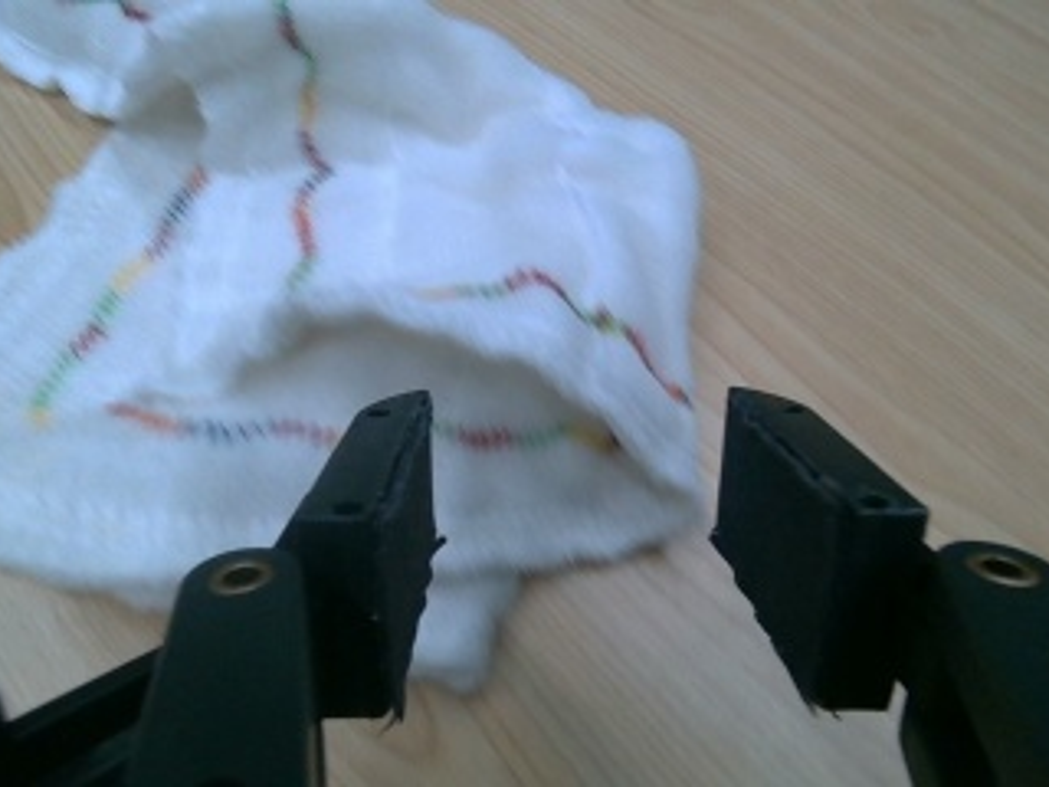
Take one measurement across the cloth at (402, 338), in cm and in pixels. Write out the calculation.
Actual size ≈ 17.4 cm
Endpoints: (29, 234), (696, 420)
Size in pixels = √((696 - 29)² + (420 - 234)²) = 692 px
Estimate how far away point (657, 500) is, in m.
0.163
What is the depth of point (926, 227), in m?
0.219
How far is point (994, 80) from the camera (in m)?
0.263
